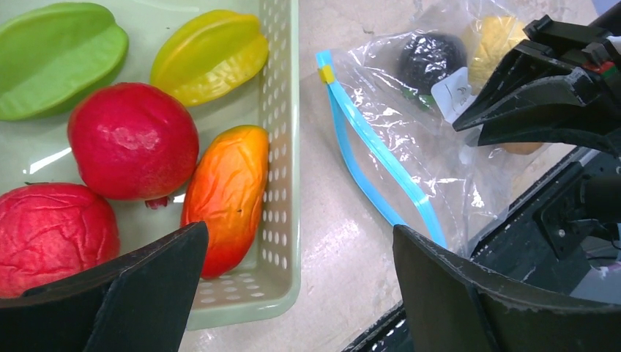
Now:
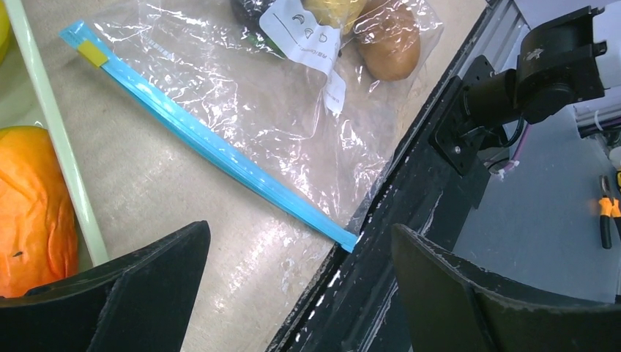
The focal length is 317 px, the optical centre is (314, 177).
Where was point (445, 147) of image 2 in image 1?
[549, 226]
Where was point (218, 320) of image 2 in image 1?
[318, 308]
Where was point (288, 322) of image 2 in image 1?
[367, 332]
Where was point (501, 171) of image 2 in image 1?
[604, 268]
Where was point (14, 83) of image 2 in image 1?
[246, 91]
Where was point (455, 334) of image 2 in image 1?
on the gripper
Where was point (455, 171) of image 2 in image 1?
[553, 252]
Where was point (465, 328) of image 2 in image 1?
on the gripper
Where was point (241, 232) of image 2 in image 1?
[356, 243]
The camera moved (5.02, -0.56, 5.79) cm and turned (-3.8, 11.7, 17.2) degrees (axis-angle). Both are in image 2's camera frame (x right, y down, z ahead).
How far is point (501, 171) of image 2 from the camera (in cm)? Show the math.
Match in image 1: (604, 268)
Lens distortion: small
Without the rotation = (604, 268) rotated by (3.8, -11.7, -17.2) degrees = (510, 167)
Parallax in x = 510 - 501 = 9 px, too small to triangulate
Depth by eye ≈ 44.3 cm
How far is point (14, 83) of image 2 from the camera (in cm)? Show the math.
Match in image 1: (246, 91)
Lens distortion: small
Without the rotation = (246, 91) rotated by (3.8, -11.7, -17.2) degrees = (144, 97)
Parallax in x = 144 - 14 = 130 px
Pixels from centre = 144 - 314 = -170 px
Depth = (focal length * move right - pixels from centre * move ahead) / parallax = (317 * 5.02 - (-170) * 5.79) / 130 = (1591.34 - (-984.3)) / 130 = 2575.64 / 130 = 19.8 cm
